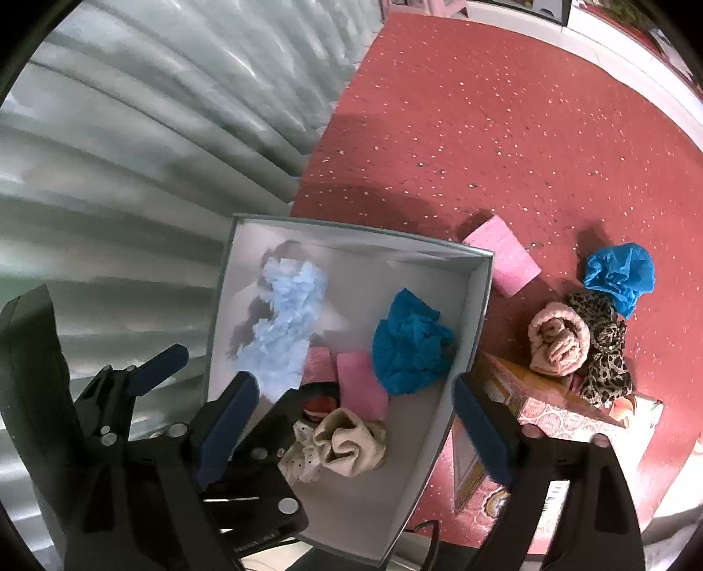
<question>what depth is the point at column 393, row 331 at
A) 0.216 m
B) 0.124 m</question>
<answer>A</answer>
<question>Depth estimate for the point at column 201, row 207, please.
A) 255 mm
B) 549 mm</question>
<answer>B</answer>
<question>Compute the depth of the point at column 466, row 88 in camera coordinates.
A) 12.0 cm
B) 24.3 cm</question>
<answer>B</answer>
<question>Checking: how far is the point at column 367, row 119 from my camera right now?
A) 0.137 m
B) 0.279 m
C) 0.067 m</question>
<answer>B</answer>
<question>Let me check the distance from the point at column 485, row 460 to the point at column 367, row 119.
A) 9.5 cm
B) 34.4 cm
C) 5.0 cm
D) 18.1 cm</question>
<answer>B</answer>
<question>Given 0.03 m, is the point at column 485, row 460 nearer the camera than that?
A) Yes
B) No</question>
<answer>B</answer>
